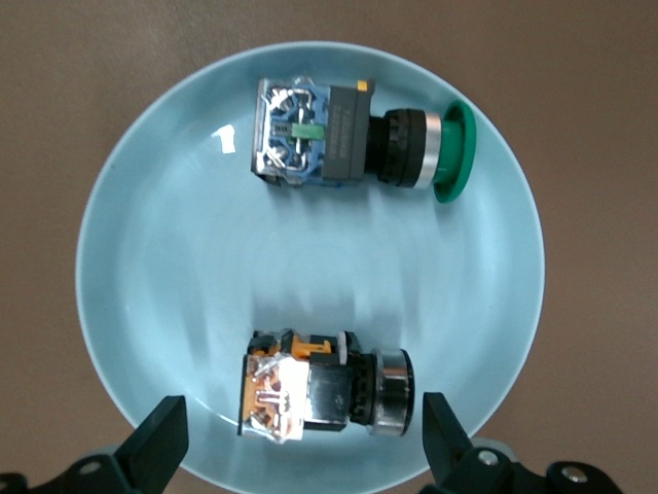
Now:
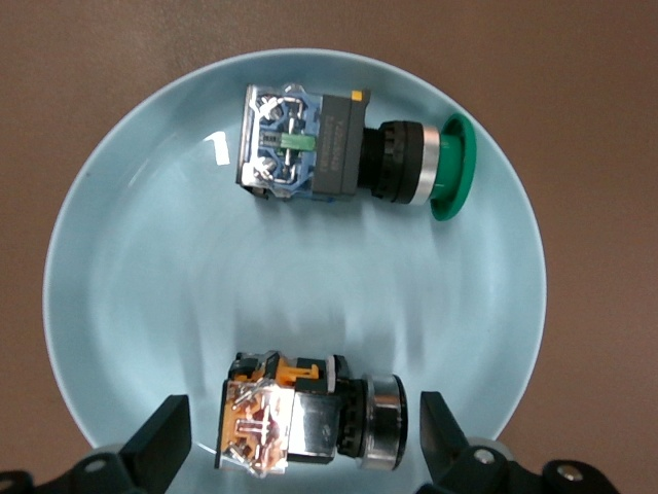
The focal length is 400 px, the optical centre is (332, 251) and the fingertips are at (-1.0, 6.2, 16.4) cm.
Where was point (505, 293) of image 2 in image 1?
[505, 272]
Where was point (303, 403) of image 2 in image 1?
[317, 375]
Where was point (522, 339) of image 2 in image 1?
[522, 315]
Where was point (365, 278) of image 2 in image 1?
[372, 259]
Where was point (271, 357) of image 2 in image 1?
[286, 335]
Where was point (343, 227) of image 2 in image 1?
[351, 211]
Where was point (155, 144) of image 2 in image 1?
[173, 136]
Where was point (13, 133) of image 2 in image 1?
[40, 129]
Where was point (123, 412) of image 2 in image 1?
[152, 387]
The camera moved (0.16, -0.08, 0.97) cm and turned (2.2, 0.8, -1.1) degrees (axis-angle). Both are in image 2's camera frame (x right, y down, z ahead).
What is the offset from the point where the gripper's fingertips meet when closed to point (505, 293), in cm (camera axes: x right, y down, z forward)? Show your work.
Same point in image 1: (505, 272)
Lens distortion: small
Without the rotation = (505, 272) rotated by (-2.2, -0.8, 1.1) degrees = (498, 291)
Shift in x = 498 − 505 = -7 px, too small to triangulate
Estimated depth ≈ 16.5 cm
Right of the camera = (x − centre x) × depth / focal length = (505 − 332) × 16.5 / 400 = 7.1 cm
Down from the camera = (y − centre y) × depth / focal length = (293 − 251) × 16.5 / 400 = 1.7 cm
From the fingertips = (right, down, depth) − fingertips = (7.1, 1.7, 16.5) − (-1.0, 6.2, 16.4) = (8.1, -4.5, 0.1) cm
Between the fingers? no
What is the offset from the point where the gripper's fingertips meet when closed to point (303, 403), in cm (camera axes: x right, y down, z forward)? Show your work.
Same point in image 1: (317, 375)
Lens distortion: small, but the shift is too small to rely on once the turn is undone
Estimated depth ≈ 14.0 cm
Right of the camera = (x − centre x) × depth / focal length = (303 − 332) × 14.0 / 400 = -1.0 cm
Down from the camera = (y − centre y) × depth / focal length = (403 − 251) × 14.0 / 400 = 5.3 cm
From the fingertips = (right, down, depth) − fingertips = (-1.0, 5.3, 14.0) − (-1.0, 6.2, 16.4) = (0.0, -0.9, -2.4) cm
Between the fingers? maybe
